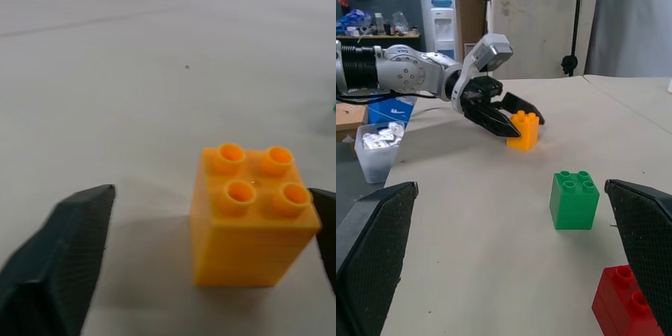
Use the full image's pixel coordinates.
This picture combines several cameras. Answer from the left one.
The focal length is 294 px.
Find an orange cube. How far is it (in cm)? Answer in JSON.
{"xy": [254, 217], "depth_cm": 7.7}
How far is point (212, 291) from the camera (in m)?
0.096
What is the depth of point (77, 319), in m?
0.066
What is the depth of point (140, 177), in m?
0.125
